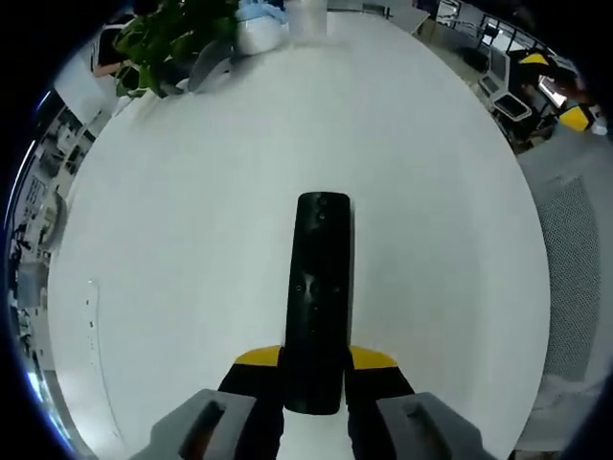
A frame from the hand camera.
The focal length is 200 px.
Seen from the camera, the remote at column 319, row 296 lies at a depth of 11.6 cm.
Of the pair the white counter at column 192, row 191 and the spot at column 469, row 225, the one farther out is the white counter at column 192, row 191.
The depth at the spot at column 248, row 145 is 18.1 cm.
Comparing the spot at column 327, row 162 and the spot at column 202, row 305, the more distant object is the spot at column 327, row 162.
The z-distance from the camera to the spot at column 148, row 201 is 17.3 cm.
The range from the camera to the spot at column 362, row 126 is 18.2 cm.
